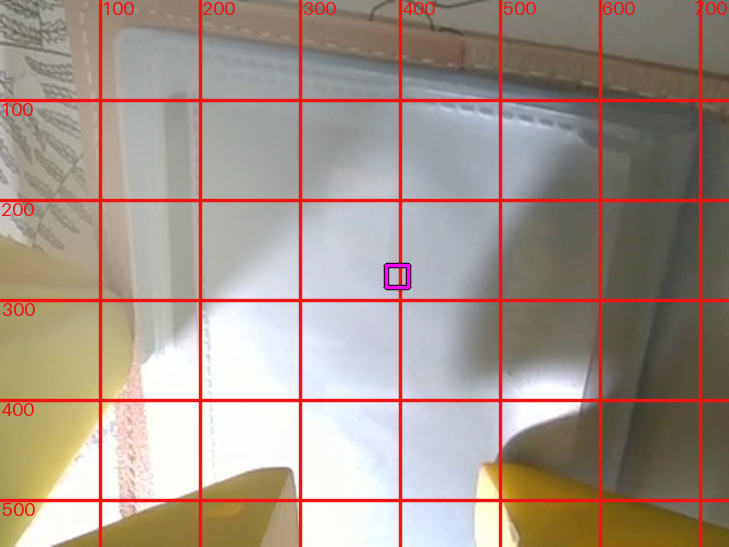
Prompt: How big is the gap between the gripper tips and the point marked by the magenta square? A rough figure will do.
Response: Around 3 cm

